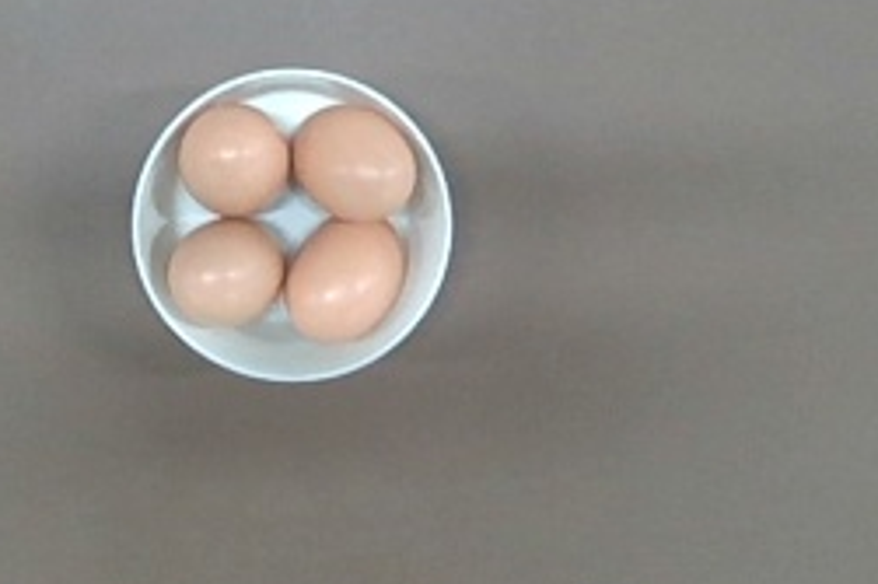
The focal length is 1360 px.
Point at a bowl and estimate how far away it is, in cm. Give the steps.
Location: (267, 351)
Edges: (134, 227), (449, 227)
Span in pixels = 449 − 134 = 315 px
True span ≈ 12.0 cm
Depth = focal length × true span ÷ span in pixels = 1360 × 12.0 ÷ 315 = 51.8 cm
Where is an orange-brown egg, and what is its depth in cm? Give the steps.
Location: (229, 267)
Edges: (169, 272), (281, 272)
Span in pixels = 281 − 169 = 112 px
True span ≈ 4.3 cm
Depth = focal length × true span ÷ span in pixels = 1360 × 4.3 ÷ 112 = 52.2 cm
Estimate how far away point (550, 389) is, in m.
0.564
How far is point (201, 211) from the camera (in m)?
0.532
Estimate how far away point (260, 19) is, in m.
0.544
